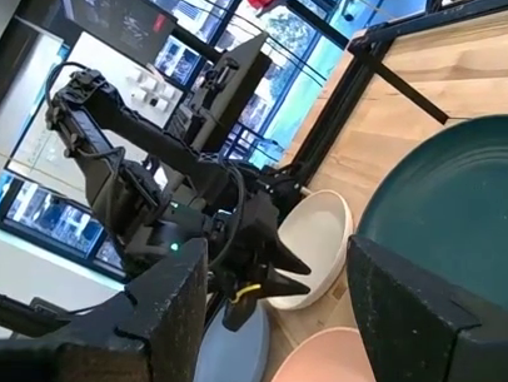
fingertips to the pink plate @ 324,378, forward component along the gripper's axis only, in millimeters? 195 mm
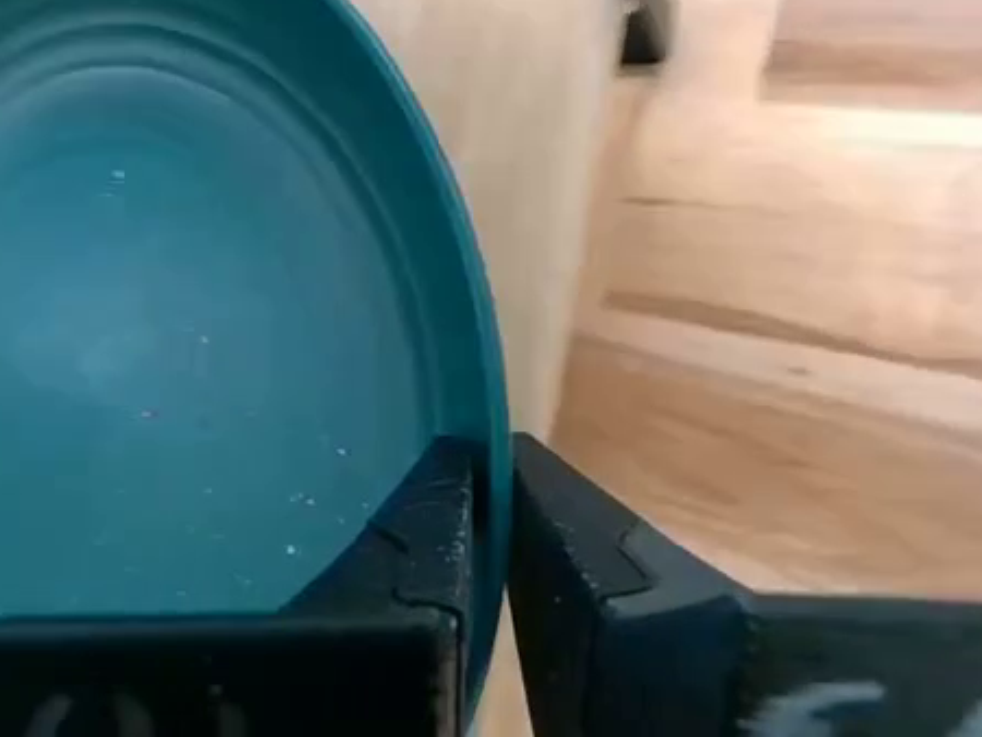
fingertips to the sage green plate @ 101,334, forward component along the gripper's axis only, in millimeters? 34 mm
